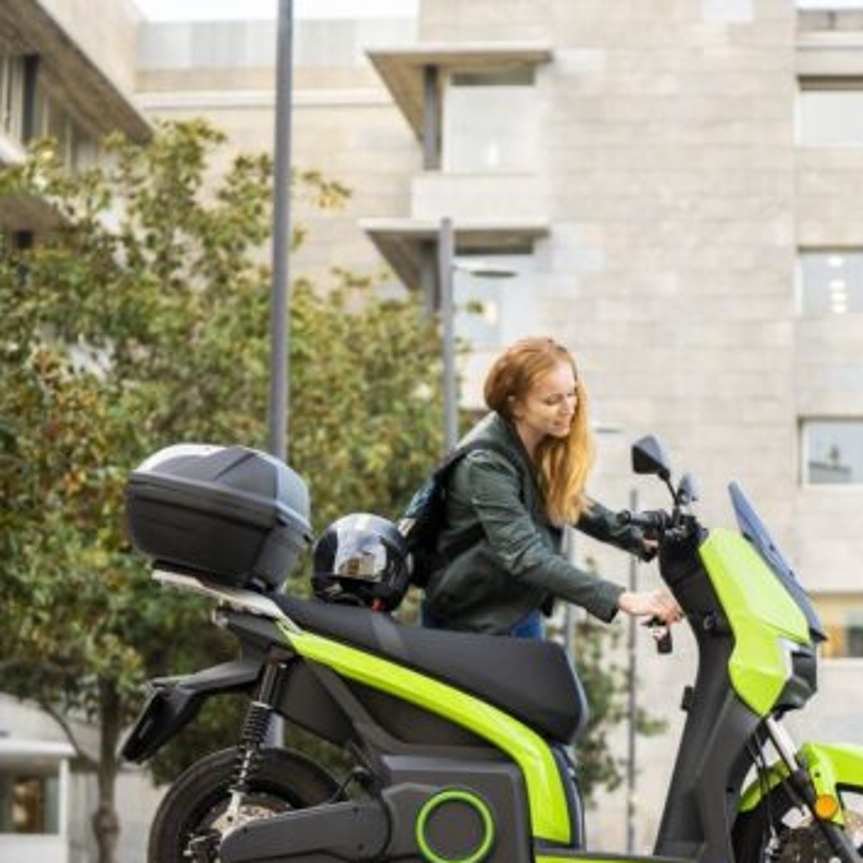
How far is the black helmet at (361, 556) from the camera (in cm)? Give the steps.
Opposite edges: (312, 563), (411, 563)
Actual size ≈ 26.7 cm
Size in pixels = 411 - 312 = 99 px
Focal length ≈ 2940 px
Distance from the camera = focal length · actual size / size in pixels = 2940 · 26.7 / 99 = 792.9 cm
